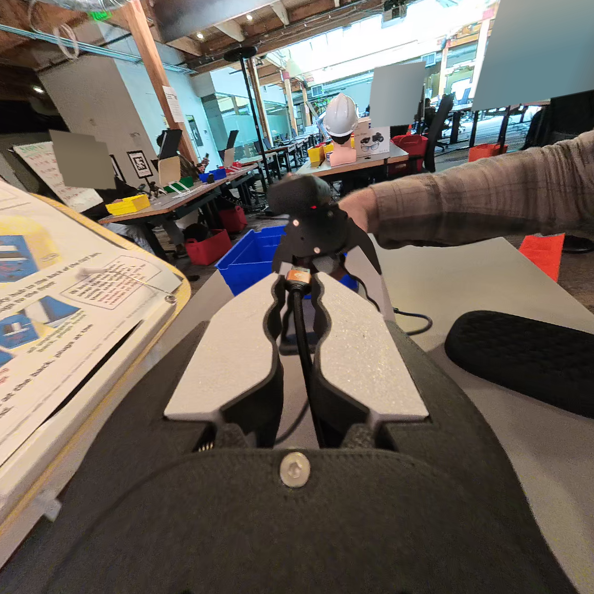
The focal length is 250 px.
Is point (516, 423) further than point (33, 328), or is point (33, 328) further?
point (516, 423)

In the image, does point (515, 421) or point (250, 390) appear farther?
point (515, 421)

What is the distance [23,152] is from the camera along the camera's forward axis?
43.41 inches

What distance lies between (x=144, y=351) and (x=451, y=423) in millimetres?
269

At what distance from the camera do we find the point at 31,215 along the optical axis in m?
0.273

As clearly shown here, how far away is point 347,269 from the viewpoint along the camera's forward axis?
27.0 cm

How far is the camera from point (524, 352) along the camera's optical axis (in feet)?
1.033

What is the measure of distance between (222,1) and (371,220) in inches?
185.59

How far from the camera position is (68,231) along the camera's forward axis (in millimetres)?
287

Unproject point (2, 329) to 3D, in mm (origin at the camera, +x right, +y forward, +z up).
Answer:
(-231, 196, -26)

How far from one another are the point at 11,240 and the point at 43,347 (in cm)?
13.1

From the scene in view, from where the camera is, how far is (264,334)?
8.7 centimetres

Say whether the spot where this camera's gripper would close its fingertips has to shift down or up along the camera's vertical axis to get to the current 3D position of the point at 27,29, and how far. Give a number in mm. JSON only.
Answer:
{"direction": "up", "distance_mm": 3736}

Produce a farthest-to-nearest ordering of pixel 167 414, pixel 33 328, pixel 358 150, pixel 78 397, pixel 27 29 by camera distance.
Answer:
pixel 27 29 > pixel 358 150 > pixel 33 328 > pixel 78 397 > pixel 167 414

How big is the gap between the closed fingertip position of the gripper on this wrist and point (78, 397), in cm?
18.2

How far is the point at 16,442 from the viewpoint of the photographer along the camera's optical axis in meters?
0.156

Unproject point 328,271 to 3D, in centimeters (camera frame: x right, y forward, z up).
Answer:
(3.9, 30.9, 3.2)

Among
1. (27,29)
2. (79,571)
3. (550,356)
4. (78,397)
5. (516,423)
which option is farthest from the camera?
(27,29)

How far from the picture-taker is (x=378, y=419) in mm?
62

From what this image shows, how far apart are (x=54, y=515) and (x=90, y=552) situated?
26.7 cm

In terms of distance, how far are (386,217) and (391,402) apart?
0.324 meters

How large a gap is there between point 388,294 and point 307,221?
0.121 metres

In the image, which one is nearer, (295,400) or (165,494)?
(165,494)

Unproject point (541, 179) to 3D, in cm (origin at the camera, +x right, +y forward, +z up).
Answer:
(30.1, 30.6, 14.4)

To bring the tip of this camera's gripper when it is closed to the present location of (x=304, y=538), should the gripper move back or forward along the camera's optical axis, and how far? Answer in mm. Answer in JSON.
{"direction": "back", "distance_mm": 102}

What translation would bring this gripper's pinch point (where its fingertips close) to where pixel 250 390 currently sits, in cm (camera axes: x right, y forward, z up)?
(-1.3, -7.5, -3.6)

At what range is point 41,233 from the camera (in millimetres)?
266
